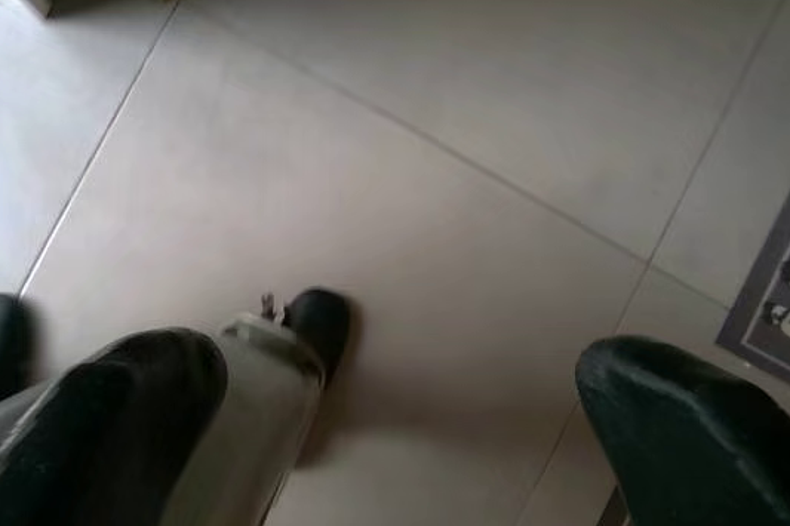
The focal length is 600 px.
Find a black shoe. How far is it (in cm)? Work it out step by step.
Pixel: (319, 313)
Endpoints: (301, 293), (342, 351)
Apparent span = √((342 − 301)² + (351 − 293)²) = 71 px
Real span ≈ 7.3 cm
Distance = focal length × real span ÷ apparent span = 600 × 7.3 ÷ 71 = 61.7 cm
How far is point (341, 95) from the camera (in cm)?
62.3
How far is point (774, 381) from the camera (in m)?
0.68
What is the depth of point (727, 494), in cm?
6.7
